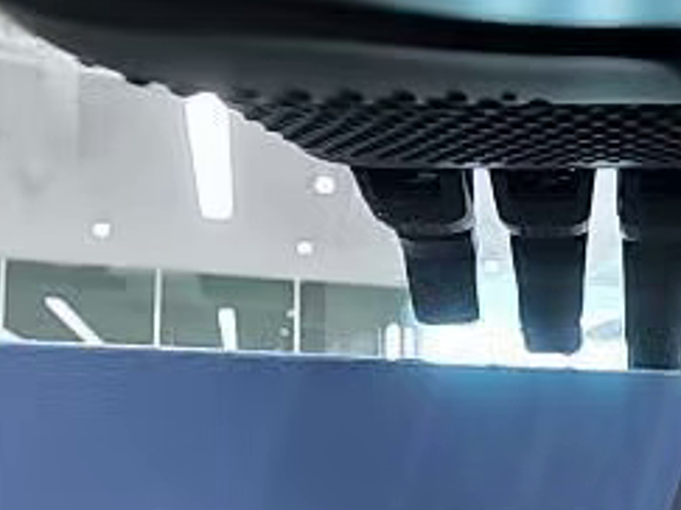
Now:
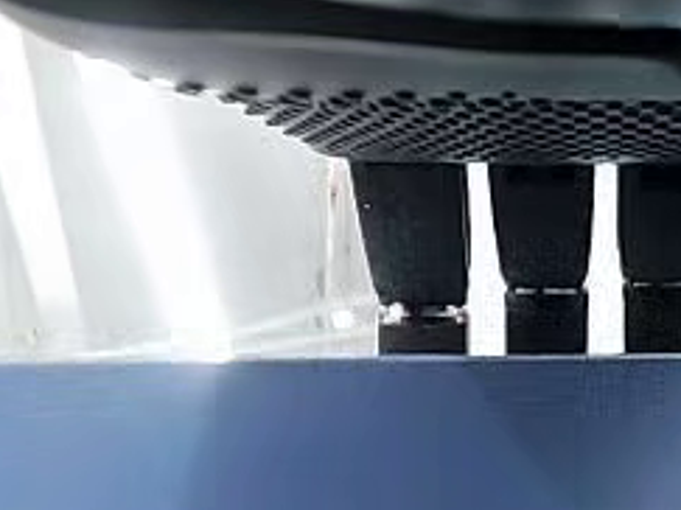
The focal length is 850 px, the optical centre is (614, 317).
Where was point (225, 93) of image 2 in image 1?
on the gripper
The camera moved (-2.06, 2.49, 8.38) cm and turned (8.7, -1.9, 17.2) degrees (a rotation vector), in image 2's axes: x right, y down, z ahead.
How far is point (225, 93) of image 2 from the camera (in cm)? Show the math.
Match in image 1: it moves with the camera, so can't triangulate
Depth ≈ 7.3 cm
